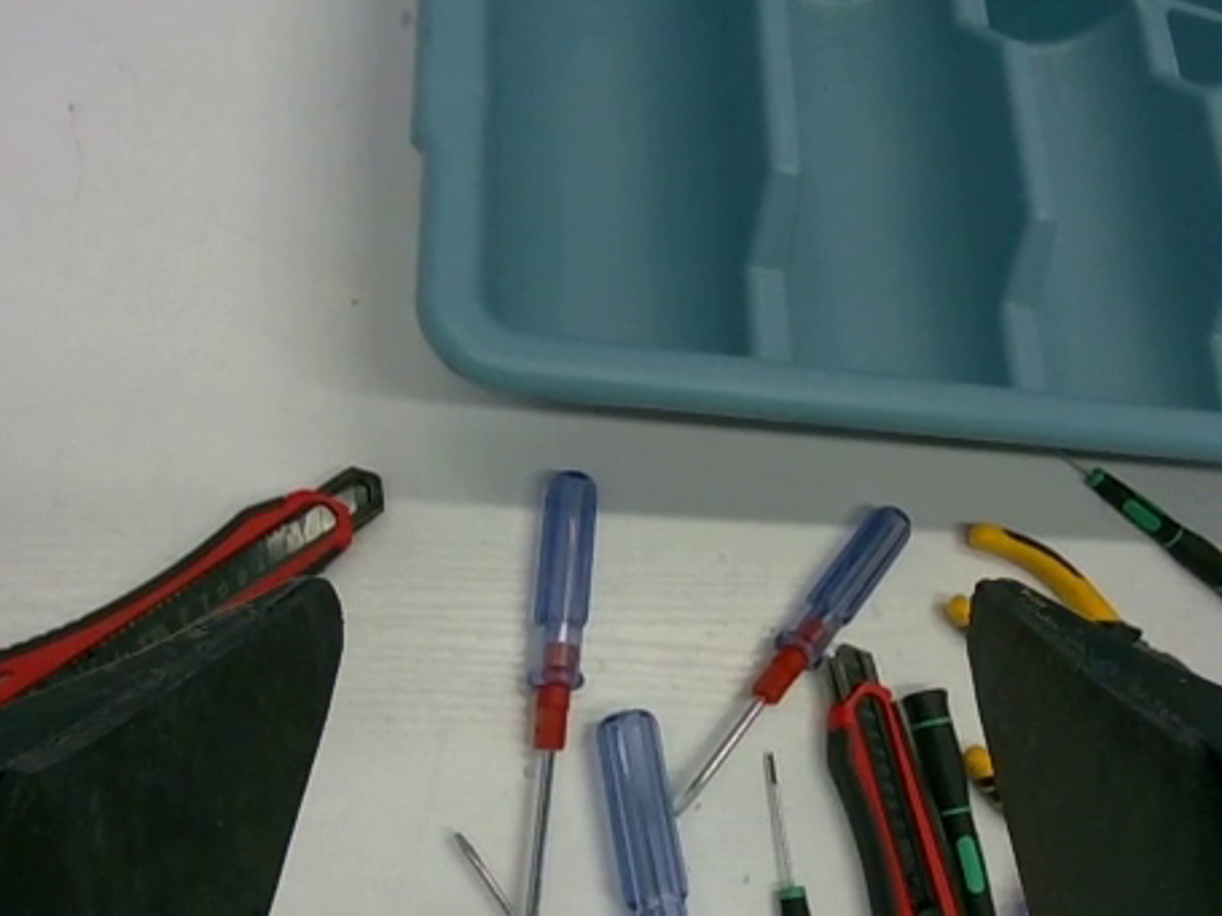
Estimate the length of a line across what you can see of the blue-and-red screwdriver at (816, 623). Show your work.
Real size: about 15.3 cm
Edges: (676, 813), (900, 511)
Size in pixels = sqrt((900 - 676)^2 + (813 - 511)^2) = 376 px
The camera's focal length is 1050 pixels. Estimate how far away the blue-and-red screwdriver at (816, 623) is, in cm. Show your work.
Depth = focal length * real size / size in pixels = 1050 * 15.3 / 376 = 42.7 cm
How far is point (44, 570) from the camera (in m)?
0.338
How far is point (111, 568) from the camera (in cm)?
34.6
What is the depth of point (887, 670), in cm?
43.4
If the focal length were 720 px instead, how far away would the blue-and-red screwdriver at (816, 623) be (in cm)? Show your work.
Depth = focal length * real size / size in pixels = 720 * 15.3 / 376 = 29.3 cm
